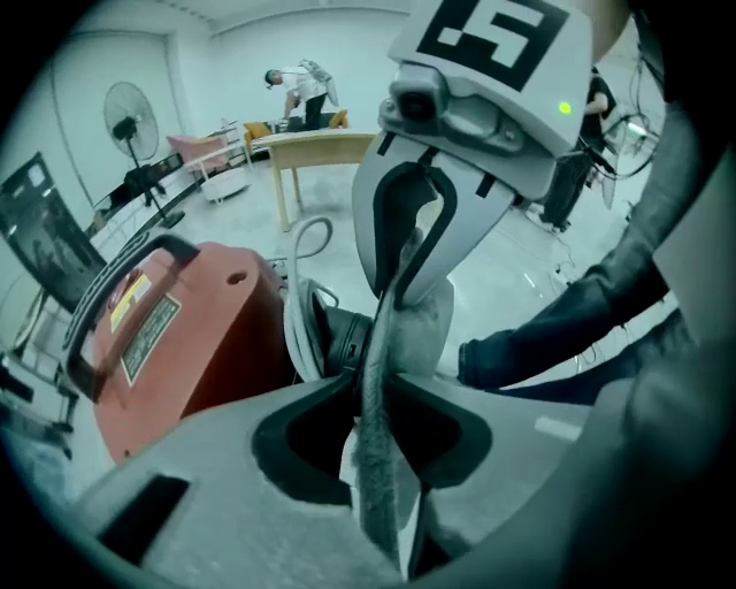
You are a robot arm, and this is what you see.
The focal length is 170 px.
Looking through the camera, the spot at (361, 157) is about 643 millimeters away.
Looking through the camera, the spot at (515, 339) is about 327 millimeters away.
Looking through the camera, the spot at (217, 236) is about 880 millimeters away.
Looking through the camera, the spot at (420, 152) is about 86 millimeters away.
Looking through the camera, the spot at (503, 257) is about 832 millimeters away.
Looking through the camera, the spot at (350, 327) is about 119 millimeters away.
